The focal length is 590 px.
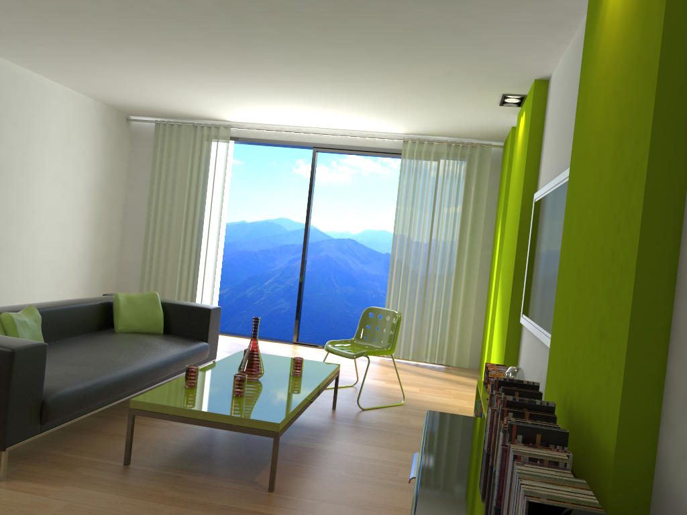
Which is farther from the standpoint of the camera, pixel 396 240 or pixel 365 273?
pixel 365 273

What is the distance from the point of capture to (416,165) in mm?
6909

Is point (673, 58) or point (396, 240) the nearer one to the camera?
point (673, 58)

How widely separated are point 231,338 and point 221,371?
11.1 ft

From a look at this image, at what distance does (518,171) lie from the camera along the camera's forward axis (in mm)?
4889

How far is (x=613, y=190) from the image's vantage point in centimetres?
187

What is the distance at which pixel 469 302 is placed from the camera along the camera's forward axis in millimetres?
6800

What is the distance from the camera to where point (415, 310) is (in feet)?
22.6

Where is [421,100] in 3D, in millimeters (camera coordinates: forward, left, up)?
(5359, -704, 1411)

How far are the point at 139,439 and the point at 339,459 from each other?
3.87 feet

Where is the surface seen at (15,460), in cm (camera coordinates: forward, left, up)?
(301, 166, -103)

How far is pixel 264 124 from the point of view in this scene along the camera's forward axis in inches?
284

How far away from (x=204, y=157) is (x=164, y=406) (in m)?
4.82

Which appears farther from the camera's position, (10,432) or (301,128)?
(301,128)

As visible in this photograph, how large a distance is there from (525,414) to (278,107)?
196 inches

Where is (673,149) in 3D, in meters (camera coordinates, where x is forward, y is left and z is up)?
(1.55, -0.86, 0.28)

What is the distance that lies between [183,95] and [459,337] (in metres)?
3.99

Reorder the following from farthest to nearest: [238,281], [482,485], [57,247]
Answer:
[238,281] → [57,247] → [482,485]

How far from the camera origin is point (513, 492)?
138cm

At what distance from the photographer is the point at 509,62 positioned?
411 centimetres

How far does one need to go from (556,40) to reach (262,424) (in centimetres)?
282

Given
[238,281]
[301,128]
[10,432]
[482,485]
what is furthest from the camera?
[238,281]

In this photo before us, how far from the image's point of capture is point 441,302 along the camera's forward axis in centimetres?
688
